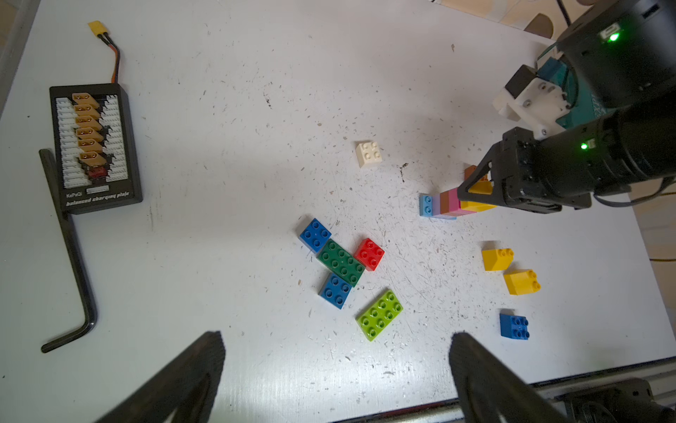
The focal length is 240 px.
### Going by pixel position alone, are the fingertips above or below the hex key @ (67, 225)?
Below

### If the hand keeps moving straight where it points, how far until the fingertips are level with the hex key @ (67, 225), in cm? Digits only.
16.2

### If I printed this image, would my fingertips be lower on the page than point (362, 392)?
No

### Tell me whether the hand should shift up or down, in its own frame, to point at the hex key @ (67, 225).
down

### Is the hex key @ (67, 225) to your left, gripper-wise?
Yes

